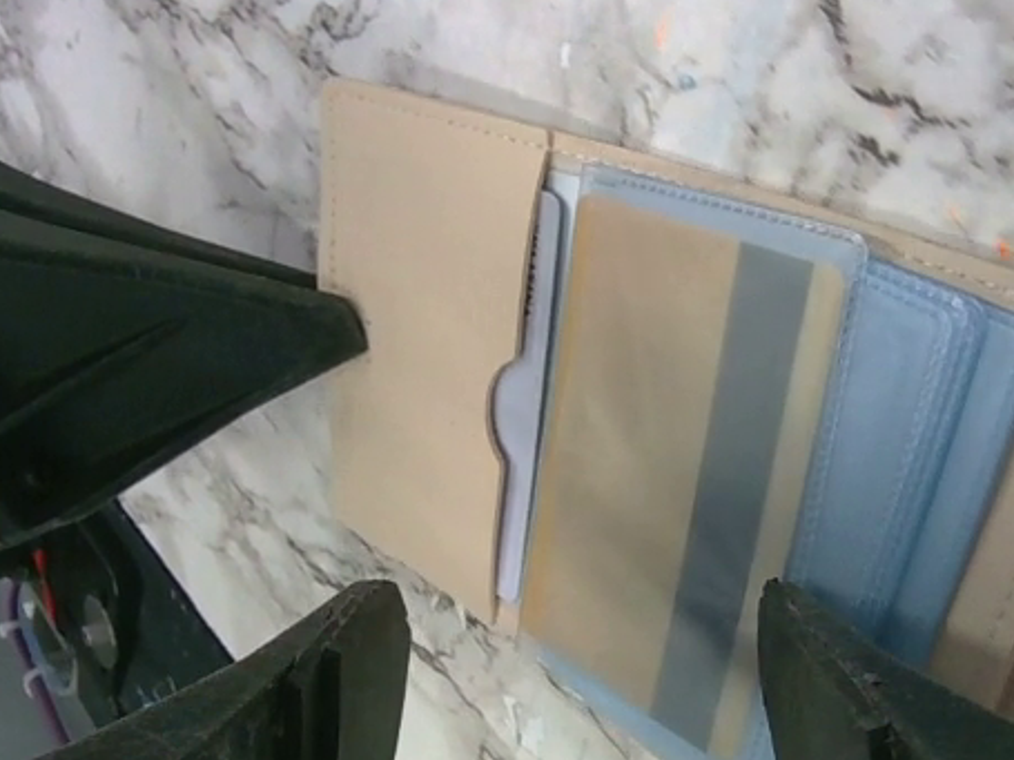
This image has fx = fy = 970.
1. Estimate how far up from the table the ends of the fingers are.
0.029 m
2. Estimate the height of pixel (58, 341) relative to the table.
0.063 m
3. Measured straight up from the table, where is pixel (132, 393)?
0.051 m
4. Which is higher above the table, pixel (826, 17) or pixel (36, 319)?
Pixel (36, 319)
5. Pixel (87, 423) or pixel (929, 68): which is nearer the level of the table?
Pixel (929, 68)
